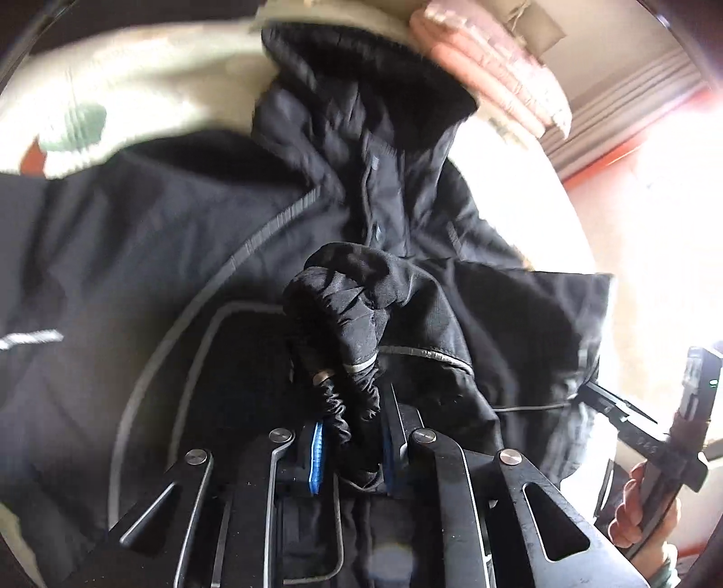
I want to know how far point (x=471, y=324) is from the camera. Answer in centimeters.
17.4 centimeters
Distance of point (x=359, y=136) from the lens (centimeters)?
21.4 centimeters
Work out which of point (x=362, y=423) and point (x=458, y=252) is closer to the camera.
Point (x=362, y=423)
